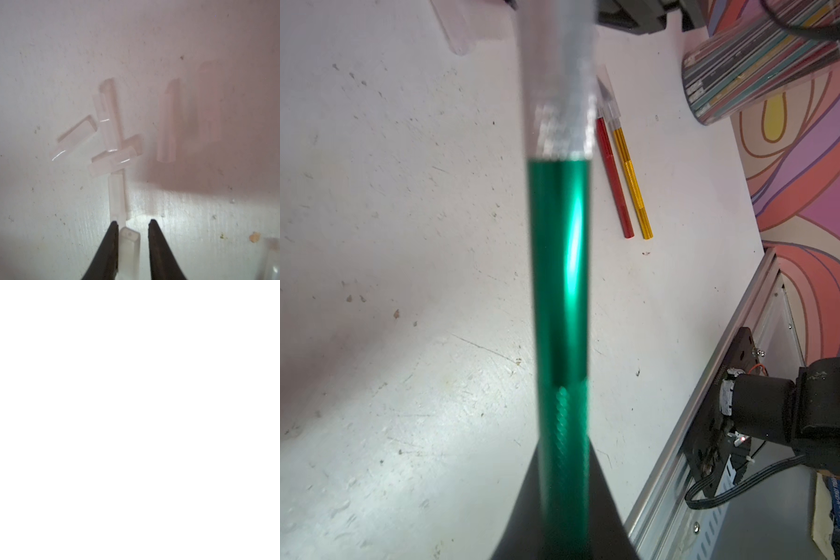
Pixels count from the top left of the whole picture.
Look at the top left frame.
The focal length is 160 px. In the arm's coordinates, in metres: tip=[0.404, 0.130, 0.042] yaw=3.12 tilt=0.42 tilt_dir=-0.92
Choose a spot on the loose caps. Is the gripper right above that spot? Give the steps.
Loose caps: pixel (110, 121)
Spot straight below the gripper: (146, 202)
Gap right in the picture ≈ -0.029 m
Gap up in the picture ≈ 0.059 m
Picture right, in the arm's axes = (cos(yaw), sin(yaw)) = (cos(3.12), sin(3.12)) = (-1.000, 0.022)
Picture up, in the arm's axes = (-sin(yaw), cos(yaw)) = (-0.022, -1.000)
Move = gap right × picture right + gap up × picture up = -0.029 × (-1.000, 0.022) + 0.059 × (-0.022, -1.000) = (0.028, -0.060) m
Goal = tip + move = (0.404, 0.130) + (0.028, -0.060) = (0.432, 0.070) m
Distance to move = √(0.028² + (-0.060)²) = 0.066 m
Lined up (within 0.02 m)? 0.066 ≥ 0.02, so no
